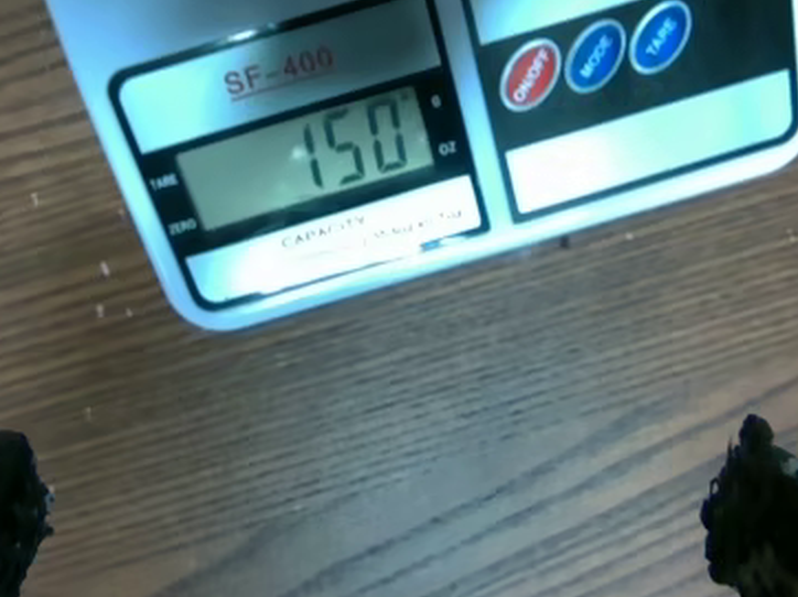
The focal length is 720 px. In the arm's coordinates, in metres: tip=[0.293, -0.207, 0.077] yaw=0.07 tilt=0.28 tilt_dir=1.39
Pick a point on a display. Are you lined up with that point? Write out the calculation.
Display: pixel (347, 150)
Spot straight below the gripper: (366, 293)
Error right in the image ≈ -0.005 m
Error up in the image ≈ 0.037 m
Image right, in the arm's axes = (cos(yaw), sin(yaw)) = (cos(0.07), sin(0.07)) = (0.998, 0.070)
Image up, in the arm's axes = (-sin(yaw), cos(yaw)) = (-0.070, 0.998)
Move = error right × image right + error up × image up = -0.005 × (0.998, 0.070) + 0.037 × (-0.070, 0.998) = (-0.008, 0.037) m
Target = tip + move = (0.293, -0.207) + (-0.008, 0.037) = (0.285, -0.170) m
Distance to move = √((-0.008)² + 0.037²) = 0.038 m
Lined up (within 0.02 m)? 0.038 ≥ 0.02, so no
